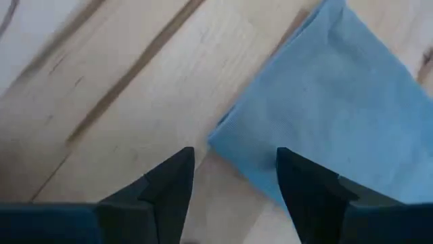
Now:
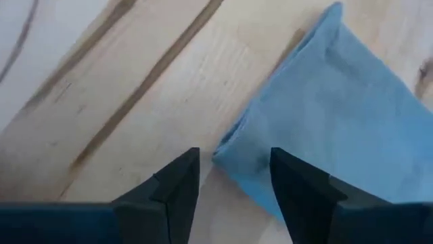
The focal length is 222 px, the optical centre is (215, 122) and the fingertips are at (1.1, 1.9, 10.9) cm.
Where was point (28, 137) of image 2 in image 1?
[23, 109]
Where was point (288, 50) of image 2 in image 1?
[291, 29]
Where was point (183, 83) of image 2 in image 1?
[183, 58]
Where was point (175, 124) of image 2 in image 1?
[173, 102]
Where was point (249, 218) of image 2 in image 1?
[246, 198]
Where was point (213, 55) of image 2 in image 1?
[215, 30]
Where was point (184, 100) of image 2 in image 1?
[183, 77]
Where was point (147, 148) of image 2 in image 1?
[145, 126]
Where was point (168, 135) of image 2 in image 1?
[166, 115]
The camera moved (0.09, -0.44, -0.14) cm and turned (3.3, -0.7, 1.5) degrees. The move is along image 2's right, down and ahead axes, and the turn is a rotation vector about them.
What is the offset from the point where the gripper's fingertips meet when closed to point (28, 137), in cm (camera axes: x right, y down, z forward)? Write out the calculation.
In image 1: (23, 109)
Lens distortion: small
Without the rotation = (23, 109) rotated by (-3.3, 0.7, -1.5) degrees = (28, 127)
Parallax in y = 127 − 137 = -10 px
Pixels from centre = 127 − 122 = 5 px
Depth = (focal length × move down − pixels from centre × move ahead) ÷ parallax = (222 × (-0.44) − 5 × (-0.14)) ÷ (-10) = (-97.68 − (-0.7)) ÷ (-10) = -96.98 ÷ (-10) = 9.7 cm
Right of the camera = (x − centre x) × depth ÷ focal length = (28 − 215) × 9.7 ÷ 222 = -8.2 cm
Down from the camera = (y − centre y) × depth ÷ focal length = (137 − 122) × 9.7 ÷ 222 = 0.7 cm
Offset = (right, down, depth) − fingertips = (-8.2, 0.7, 9.7) − (1.1, 1.9, 10.9) = (-9.3, -1.2, -1.2) cm
Is that point where the fingertips would close? no
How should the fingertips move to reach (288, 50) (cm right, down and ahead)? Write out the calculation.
In image 1: (291, 29)
Lens distortion: small
Without the rotation = (291, 29) rotated by (-3.3, 0.7, -1.5) degrees = (290, 41)
Parallax in y = 41 − 50 = -9 px, too small to triangulate
Estimated depth ≈ 11.9 cm
Right of the camera = (x − centre x) × depth ÷ focal length = (288 − 215) × 11.9 ÷ 222 = 3.9 cm
Down from the camera = (y − centre y) × depth ÷ focal length = (50 − 122) × 11.9 ÷ 222 = -3.9 cm
Offset = (right, down, depth) − fingertips = (3.9, -3.9, 11.9) − (1.1, 1.9, 10.9) = (2.8, -5.8, 1.0) cm
Is that point where the fingertips would close? no
